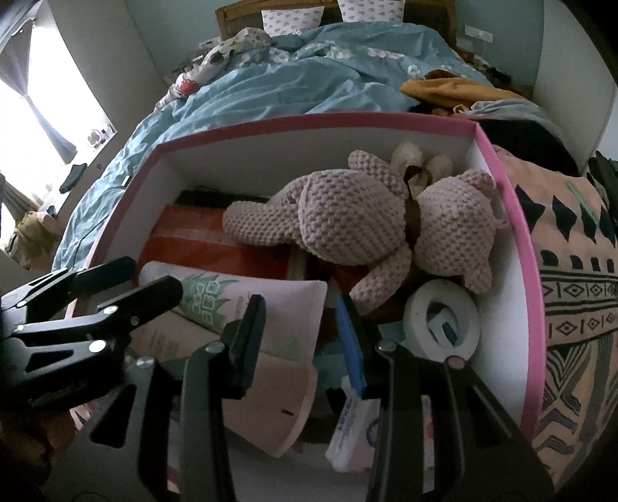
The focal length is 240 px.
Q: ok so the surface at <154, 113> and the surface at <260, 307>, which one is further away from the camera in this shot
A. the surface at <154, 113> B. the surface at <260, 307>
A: A
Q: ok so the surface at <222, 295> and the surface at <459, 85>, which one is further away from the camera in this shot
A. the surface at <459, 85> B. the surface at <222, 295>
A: A
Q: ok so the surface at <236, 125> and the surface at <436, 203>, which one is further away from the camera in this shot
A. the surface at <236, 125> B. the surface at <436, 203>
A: A
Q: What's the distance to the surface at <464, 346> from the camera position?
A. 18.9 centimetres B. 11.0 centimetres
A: B
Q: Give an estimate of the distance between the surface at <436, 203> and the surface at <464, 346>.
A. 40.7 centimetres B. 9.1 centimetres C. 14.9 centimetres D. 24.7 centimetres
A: B
